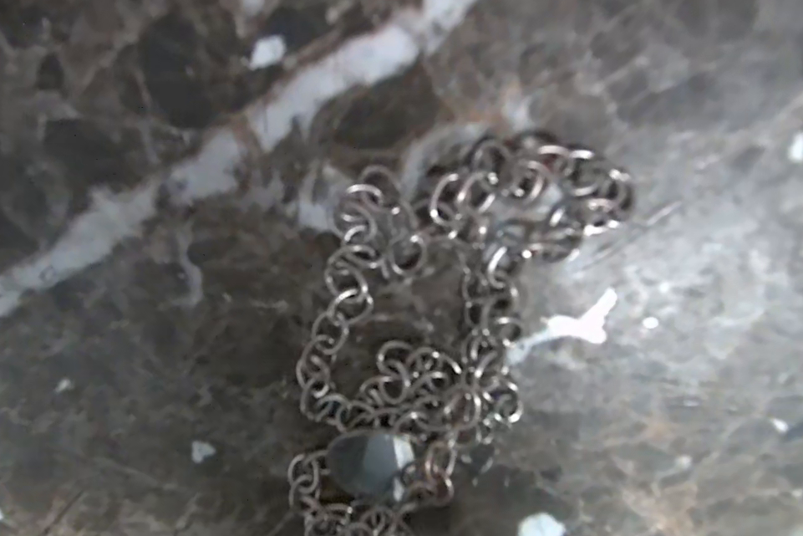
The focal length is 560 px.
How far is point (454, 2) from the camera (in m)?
0.070
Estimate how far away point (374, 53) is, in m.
0.072
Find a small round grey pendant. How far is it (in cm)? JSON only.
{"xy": [366, 456], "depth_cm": 9.5}
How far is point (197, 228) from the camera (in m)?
0.082
